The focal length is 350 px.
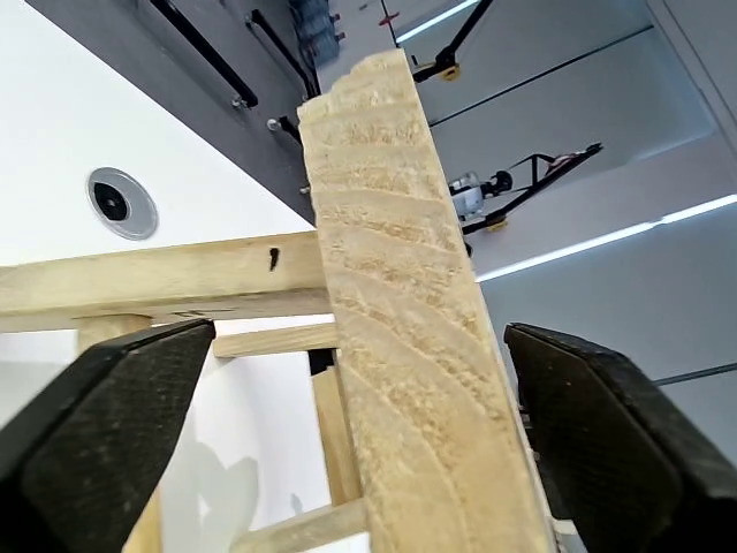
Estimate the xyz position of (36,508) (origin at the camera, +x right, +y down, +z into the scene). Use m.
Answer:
(-0.045, 0.028, 0.046)

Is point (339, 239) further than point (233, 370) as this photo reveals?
No

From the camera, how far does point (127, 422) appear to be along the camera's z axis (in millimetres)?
65

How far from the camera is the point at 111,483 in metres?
0.060

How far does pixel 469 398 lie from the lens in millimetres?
69

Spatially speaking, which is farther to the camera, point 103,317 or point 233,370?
point 233,370

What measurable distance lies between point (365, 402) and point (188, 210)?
34.6 centimetres

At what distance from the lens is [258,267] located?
9.3 cm

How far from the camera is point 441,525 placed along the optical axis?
0.063 m

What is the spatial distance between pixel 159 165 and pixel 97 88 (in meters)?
0.071

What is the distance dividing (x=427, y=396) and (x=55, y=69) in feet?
1.201

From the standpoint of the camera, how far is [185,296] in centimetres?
9.8

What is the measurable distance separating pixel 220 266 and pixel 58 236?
0.704ft

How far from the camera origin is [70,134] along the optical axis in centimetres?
25.7

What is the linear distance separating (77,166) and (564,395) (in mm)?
335

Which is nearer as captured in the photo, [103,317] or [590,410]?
[590,410]

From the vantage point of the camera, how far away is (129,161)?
30.0 cm

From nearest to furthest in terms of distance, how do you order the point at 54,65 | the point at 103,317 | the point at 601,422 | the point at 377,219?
the point at 601,422 → the point at 377,219 → the point at 103,317 → the point at 54,65

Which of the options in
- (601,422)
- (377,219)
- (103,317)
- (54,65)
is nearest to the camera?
(601,422)

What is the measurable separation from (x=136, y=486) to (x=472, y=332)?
0.072m

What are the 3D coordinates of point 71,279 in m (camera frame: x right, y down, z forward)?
(-0.089, -0.007, 0.105)

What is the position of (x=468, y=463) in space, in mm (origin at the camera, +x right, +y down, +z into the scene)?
(19, 30, 65)

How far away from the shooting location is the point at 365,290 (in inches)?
3.15
